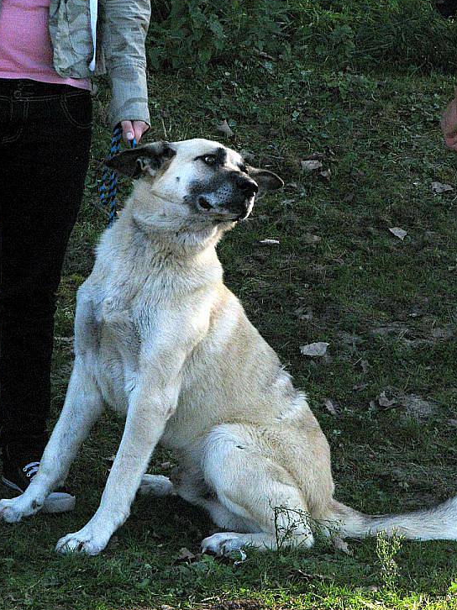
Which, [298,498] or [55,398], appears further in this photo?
[55,398]

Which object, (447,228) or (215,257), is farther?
(447,228)

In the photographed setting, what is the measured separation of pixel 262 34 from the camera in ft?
54.3

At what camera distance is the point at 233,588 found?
584cm

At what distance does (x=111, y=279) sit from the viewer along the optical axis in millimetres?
6732

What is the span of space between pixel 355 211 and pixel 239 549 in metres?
7.80

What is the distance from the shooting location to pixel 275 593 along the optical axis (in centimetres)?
582

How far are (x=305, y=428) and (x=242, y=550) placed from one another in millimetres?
944

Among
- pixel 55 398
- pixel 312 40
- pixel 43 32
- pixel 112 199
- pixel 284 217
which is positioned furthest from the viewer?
pixel 312 40

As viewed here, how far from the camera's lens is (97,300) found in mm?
6681

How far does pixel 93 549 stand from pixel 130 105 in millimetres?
1793

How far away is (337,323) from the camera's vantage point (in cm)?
1169

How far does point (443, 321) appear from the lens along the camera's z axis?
11.9m

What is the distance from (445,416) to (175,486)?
305 cm

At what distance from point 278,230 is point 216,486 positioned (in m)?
6.76

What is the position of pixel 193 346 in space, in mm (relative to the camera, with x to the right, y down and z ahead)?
(-139, 166, 6742)

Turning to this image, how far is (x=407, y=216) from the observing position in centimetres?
1401

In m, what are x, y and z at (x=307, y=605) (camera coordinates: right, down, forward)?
(0.27, 1.01, 5.69)

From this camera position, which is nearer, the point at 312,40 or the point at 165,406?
the point at 165,406

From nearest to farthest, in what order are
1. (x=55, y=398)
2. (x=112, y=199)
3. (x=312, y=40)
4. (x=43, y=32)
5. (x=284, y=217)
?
(x=43, y=32) < (x=112, y=199) < (x=55, y=398) < (x=284, y=217) < (x=312, y=40)

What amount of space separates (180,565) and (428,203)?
335 inches

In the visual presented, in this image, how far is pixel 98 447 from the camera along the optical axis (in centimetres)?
869

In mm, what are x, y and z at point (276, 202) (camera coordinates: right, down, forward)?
(398, -848, 13900)
